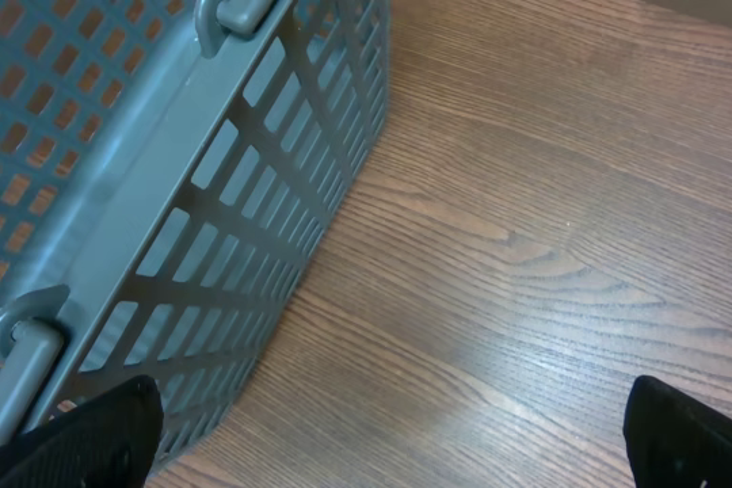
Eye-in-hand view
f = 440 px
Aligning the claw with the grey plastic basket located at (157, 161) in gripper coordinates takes 66 mm left and 38 mm up.
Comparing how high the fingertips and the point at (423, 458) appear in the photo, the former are higher.
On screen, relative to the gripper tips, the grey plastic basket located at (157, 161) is higher.
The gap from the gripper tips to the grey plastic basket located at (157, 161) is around 94 mm.
